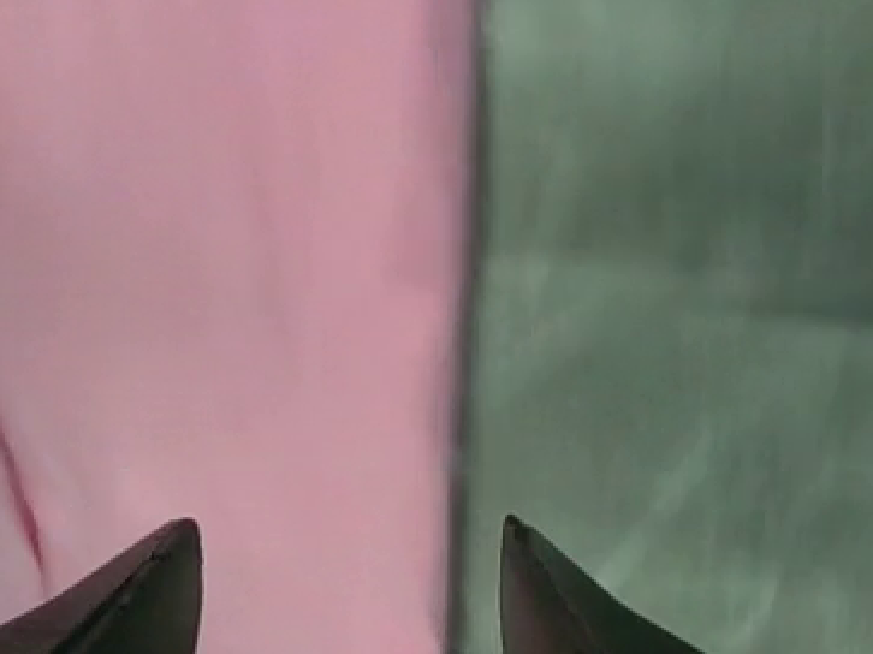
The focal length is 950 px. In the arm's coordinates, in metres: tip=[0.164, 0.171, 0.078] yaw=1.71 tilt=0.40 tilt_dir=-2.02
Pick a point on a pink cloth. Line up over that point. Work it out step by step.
Pink cloth: at (37, 179)
Spot straight below the gripper: (464, 327)
Gap right in the picture ≈ -0.100 m
Gap up in the picture ≈ 0.021 m
Picture right, in the arm's axes = (cos(yaw), sin(yaw)) = (cos(1.71), sin(1.71)) = (-0.139, 0.990)
Picture up, in the arm's axes = (-sin(yaw), cos(yaw)) = (-0.990, -0.139)
Move = gap right × picture right + gap up × picture up = -0.100 × (-0.139, 0.990) + 0.021 × (-0.990, -0.139) = (-0.007, -0.102) m
Target = tip + move = (0.164, 0.171) + (-0.007, -0.102) = (0.157, 0.069) m
Distance to move = √((-0.007)² + (-0.102)²) = 0.102 m
Lined up before the move (within 0.02 m)? 0.102 ≥ 0.02, so no
